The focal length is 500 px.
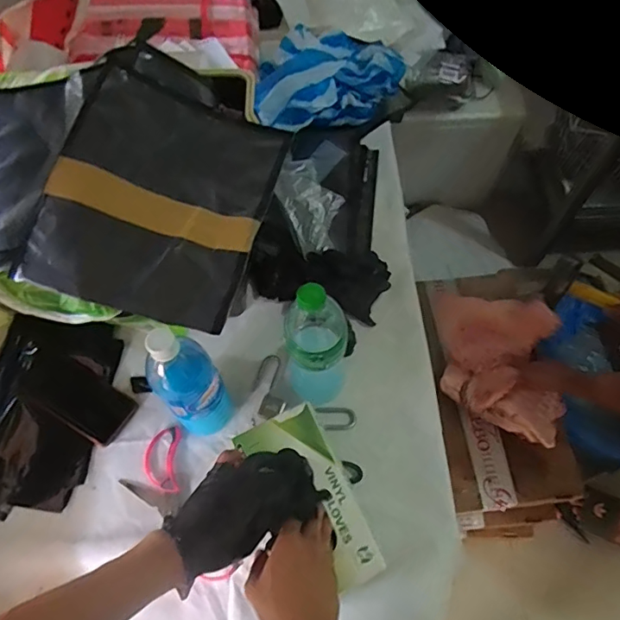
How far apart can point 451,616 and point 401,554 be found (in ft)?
2.68

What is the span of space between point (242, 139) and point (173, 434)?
0.42 metres

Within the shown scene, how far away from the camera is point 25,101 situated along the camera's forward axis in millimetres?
643

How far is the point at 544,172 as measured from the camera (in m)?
1.51

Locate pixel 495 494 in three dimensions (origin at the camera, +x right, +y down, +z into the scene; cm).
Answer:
(39.8, 39.6, 108.1)

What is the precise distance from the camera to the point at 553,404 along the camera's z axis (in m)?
1.10

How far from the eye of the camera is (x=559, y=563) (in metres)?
1.31

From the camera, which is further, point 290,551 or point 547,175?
point 547,175

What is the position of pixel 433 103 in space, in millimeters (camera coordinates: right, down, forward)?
(334, -561, 1366)

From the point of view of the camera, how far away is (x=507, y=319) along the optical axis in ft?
3.45

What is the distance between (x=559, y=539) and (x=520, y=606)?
19.9 cm

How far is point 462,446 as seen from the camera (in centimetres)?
111.9

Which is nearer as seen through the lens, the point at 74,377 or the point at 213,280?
the point at 213,280

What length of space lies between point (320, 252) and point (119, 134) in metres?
0.37

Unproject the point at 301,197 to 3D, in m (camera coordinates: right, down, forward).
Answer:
(-0.014, -0.194, 0.866)

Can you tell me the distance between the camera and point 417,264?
1.60m

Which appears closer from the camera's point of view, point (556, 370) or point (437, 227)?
point (556, 370)

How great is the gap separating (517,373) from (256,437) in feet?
2.21

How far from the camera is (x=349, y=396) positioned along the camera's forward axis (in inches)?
29.61

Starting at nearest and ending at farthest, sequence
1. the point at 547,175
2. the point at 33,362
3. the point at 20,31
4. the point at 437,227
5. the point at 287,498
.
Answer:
1. the point at 287,498
2. the point at 33,362
3. the point at 20,31
4. the point at 547,175
5. the point at 437,227

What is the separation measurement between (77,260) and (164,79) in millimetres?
267

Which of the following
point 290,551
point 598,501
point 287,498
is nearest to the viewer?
point 290,551

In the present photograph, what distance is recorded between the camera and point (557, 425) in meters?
1.09
